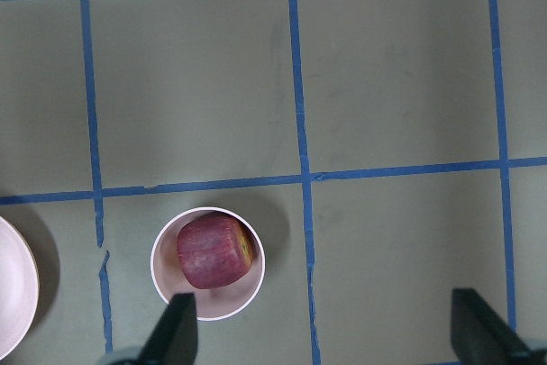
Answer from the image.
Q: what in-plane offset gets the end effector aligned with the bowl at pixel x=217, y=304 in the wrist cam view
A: 9.4 cm to the left and 14.1 cm down, then it's aligned.
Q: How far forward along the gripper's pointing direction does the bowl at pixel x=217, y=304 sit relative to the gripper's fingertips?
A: About 28.4 cm along the axis.
